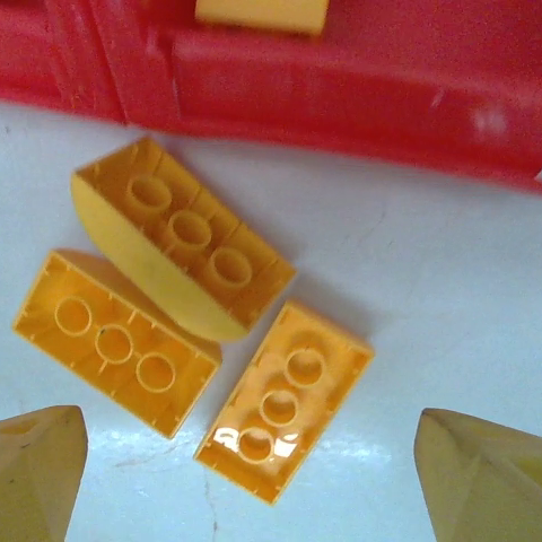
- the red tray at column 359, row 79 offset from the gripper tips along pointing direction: 0.035 meters
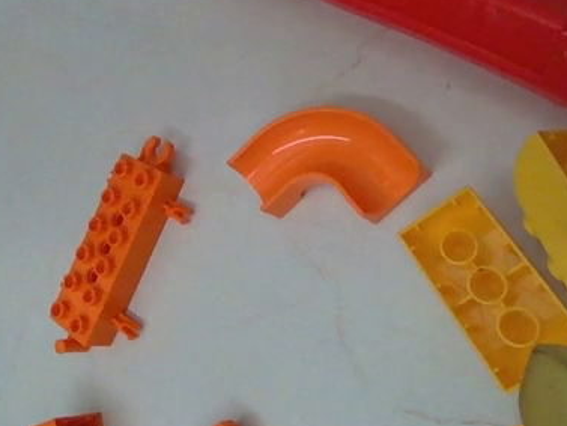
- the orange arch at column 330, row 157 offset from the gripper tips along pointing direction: 0.160 meters
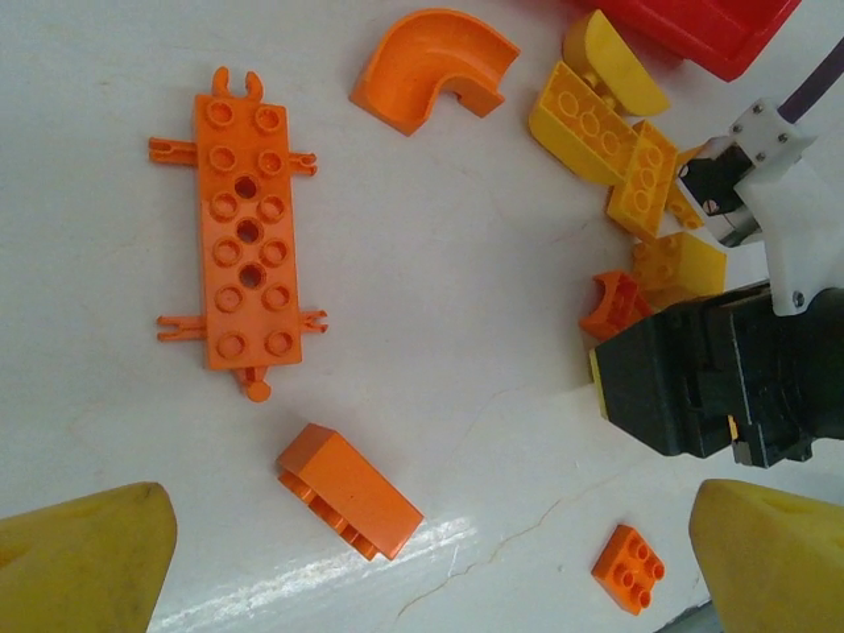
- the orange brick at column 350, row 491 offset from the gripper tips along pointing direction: 0.063 meters
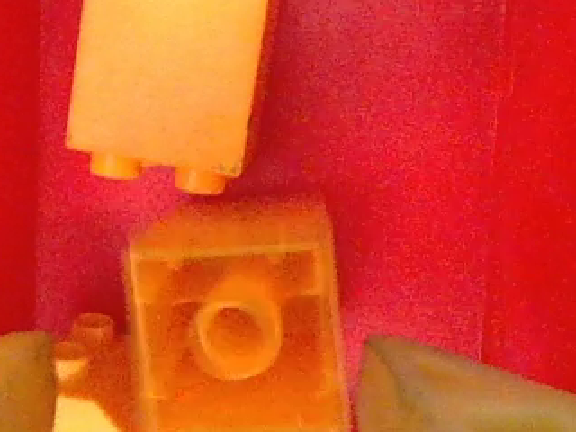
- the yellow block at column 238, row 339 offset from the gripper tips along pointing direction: 0.020 meters
